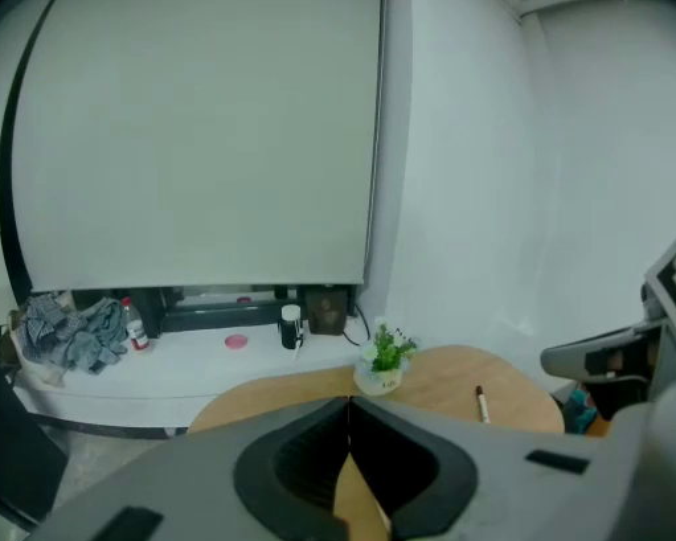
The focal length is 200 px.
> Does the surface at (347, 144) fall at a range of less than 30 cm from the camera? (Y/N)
N
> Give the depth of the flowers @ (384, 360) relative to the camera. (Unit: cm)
39.4 cm
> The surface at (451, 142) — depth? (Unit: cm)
60.2 cm
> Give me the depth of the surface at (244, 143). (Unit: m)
0.553 m
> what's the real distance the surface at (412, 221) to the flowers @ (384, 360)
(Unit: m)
0.451 m
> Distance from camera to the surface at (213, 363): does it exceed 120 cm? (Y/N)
N
